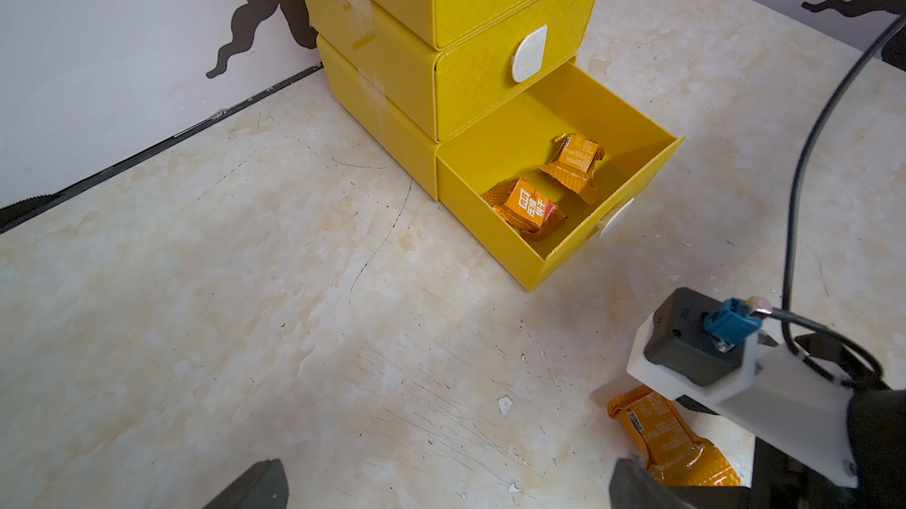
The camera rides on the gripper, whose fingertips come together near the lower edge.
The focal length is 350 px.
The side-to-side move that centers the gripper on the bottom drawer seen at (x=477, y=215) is 3.4 centimeters right.
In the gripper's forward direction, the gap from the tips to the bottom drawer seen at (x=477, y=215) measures 24.2 centimeters.
